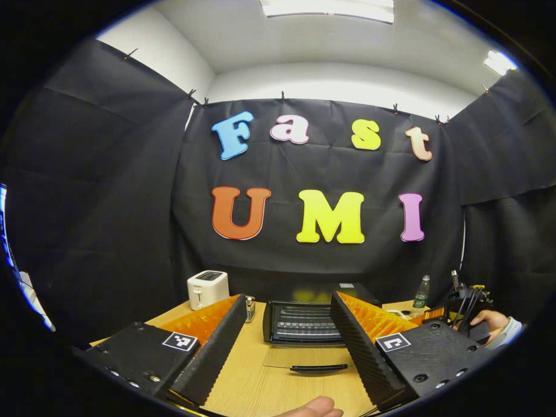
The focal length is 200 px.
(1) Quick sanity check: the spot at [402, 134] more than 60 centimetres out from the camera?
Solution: Yes.
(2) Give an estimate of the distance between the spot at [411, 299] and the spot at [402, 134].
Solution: That's roughly 110.2 centimetres.
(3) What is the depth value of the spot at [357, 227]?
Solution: Depth: 83.9 centimetres.
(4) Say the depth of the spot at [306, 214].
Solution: It's 88.0 centimetres away.
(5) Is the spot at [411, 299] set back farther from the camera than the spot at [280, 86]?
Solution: No.
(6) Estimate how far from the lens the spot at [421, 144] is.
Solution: It's about 87.2 centimetres away.
